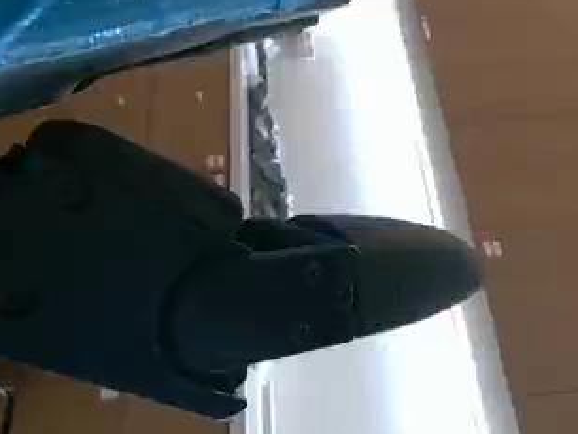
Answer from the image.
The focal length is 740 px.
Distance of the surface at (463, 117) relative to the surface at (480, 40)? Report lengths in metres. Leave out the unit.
0.48
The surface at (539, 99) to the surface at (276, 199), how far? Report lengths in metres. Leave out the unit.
1.06
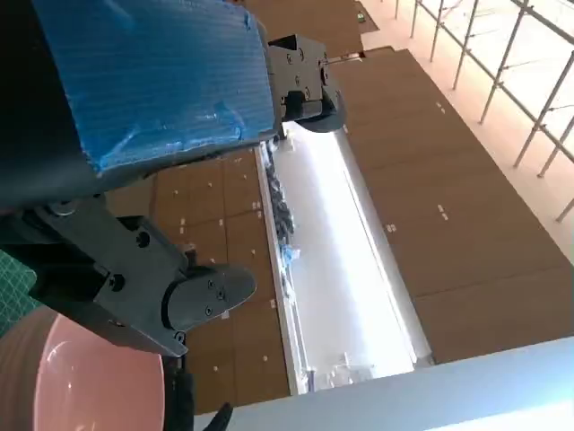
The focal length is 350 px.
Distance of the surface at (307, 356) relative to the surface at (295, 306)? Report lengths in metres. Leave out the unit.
0.34
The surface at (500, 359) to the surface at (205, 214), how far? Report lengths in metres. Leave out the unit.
1.96
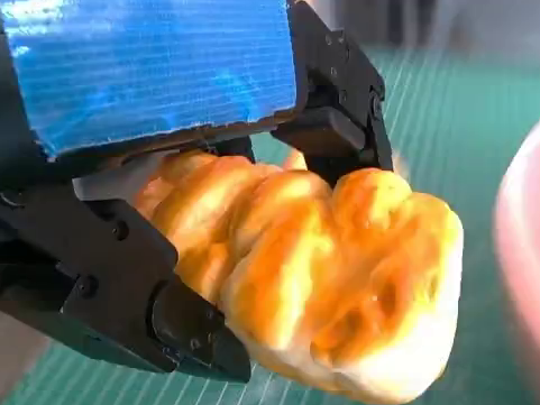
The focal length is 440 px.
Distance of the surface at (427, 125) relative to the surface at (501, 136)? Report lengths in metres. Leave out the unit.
0.05
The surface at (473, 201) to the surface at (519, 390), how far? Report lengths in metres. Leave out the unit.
0.12
